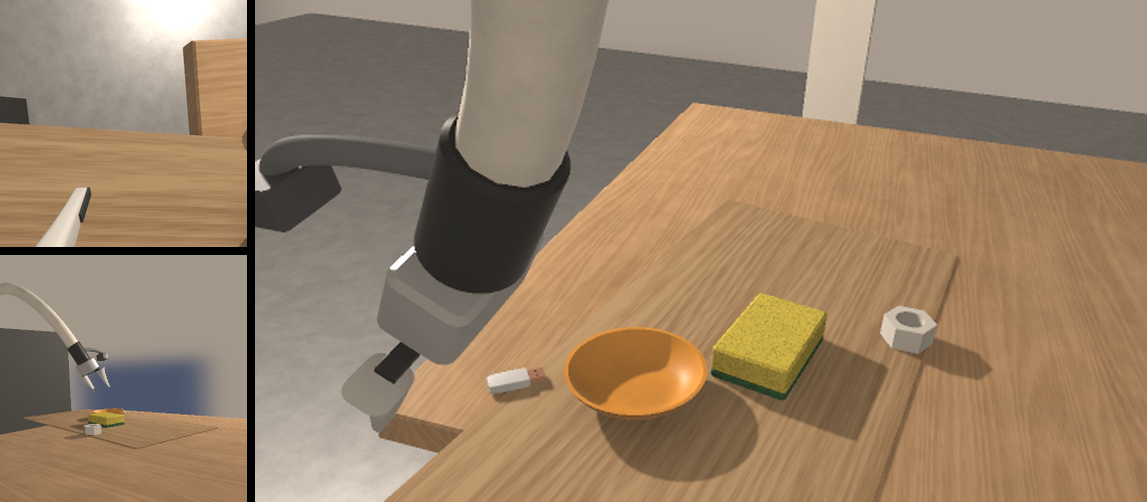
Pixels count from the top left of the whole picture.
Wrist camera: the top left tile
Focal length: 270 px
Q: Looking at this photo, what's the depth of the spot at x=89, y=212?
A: about 19.6 centimetres
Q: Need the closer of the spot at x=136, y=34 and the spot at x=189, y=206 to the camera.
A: the spot at x=189, y=206
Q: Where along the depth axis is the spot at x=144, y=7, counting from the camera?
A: about 105.2 centimetres
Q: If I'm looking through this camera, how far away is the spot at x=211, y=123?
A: about 19.9 centimetres
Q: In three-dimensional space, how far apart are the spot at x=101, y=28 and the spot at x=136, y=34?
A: about 13.9 centimetres
